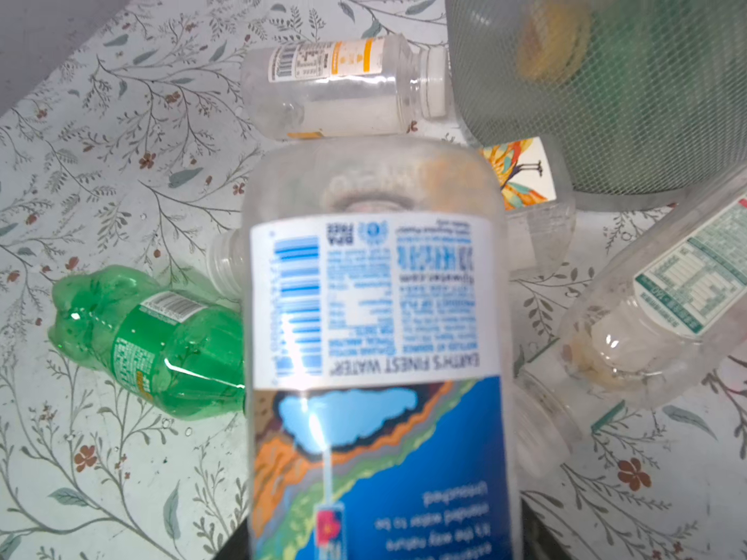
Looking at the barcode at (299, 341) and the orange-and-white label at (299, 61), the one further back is the orange-and-white label.
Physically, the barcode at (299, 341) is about 0.9 inches in length.
